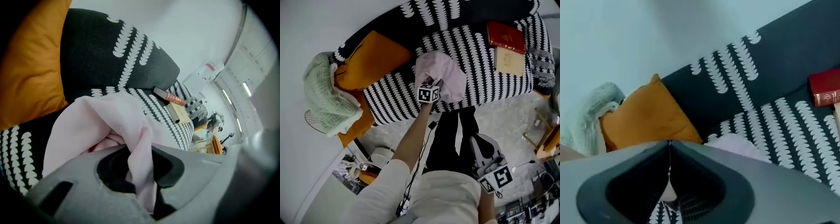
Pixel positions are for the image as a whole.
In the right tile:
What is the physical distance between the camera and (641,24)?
0.480 meters

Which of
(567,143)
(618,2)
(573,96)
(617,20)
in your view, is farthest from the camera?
(573,96)

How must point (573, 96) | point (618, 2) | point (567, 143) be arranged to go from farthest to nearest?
1. point (573, 96)
2. point (567, 143)
3. point (618, 2)

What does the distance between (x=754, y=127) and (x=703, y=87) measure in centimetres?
27.9

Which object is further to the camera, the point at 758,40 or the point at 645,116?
the point at 645,116

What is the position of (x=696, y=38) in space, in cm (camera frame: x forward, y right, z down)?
(53.9, -0.3, -29.6)

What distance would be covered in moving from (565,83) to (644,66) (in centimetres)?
61.9

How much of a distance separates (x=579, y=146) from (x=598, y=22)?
0.566m

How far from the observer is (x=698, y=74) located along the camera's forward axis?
613 millimetres

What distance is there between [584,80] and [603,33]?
1.161 feet

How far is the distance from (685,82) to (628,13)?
392mm

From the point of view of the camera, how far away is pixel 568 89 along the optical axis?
28.72 inches

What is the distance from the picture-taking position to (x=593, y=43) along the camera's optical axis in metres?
0.518

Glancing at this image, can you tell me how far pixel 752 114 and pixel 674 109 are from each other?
0.353 m

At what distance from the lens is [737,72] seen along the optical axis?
0.582 metres

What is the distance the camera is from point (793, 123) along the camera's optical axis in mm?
547

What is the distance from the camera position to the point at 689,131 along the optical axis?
694 millimetres

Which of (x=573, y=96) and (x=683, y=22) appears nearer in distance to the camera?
(x=683, y=22)

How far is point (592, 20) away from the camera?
43.9cm

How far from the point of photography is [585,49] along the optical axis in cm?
53.7

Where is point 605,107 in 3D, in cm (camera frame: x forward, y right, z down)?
(66.3, -48.1, -0.2)

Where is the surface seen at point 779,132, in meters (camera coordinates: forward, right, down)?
(0.560, 0.303, 0.087)

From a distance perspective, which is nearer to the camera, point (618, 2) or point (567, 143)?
point (618, 2)
